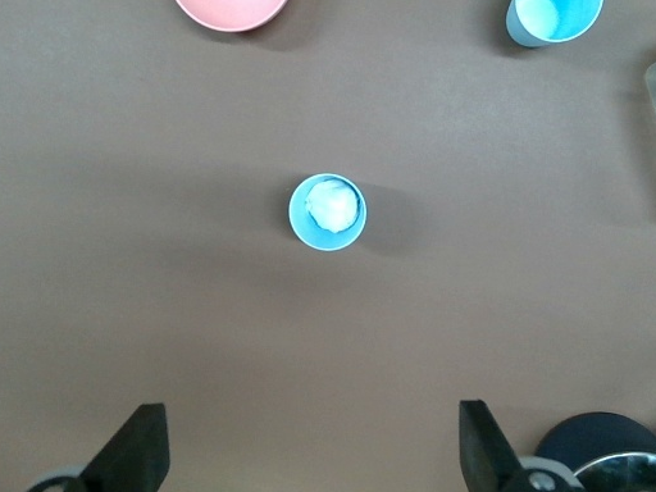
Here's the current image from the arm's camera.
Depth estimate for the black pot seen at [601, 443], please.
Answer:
Around 53.2 centimeters.
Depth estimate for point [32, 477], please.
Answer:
Around 71.0 centimeters.
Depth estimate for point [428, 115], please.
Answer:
Around 54.4 centimeters.
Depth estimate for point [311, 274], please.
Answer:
Around 60.0 centimeters.
